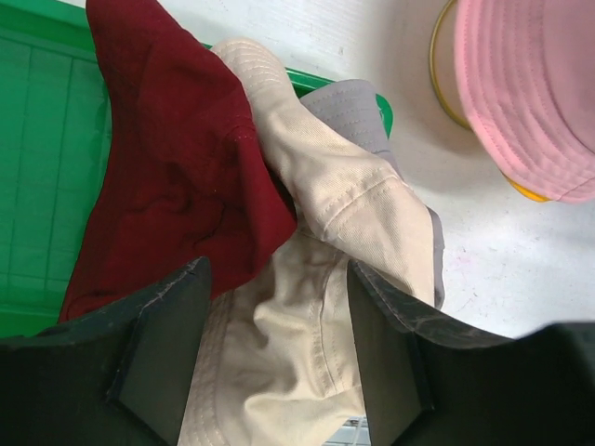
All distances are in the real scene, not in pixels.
The distance from pixel (165, 198) to pixel (465, 259) is 32.2 cm.
In camera coordinates, pixel (136, 301) has a depth of 9.7 cm.
From the look of it, pixel (246, 16) is 29.7 cm from the camera.
In this image, pixel (465, 259) is behind pixel (552, 124) by roughly 17.3 cm.
The real-world distance between pixel (301, 90) and pixel (552, 124) is approximately 16.2 cm.
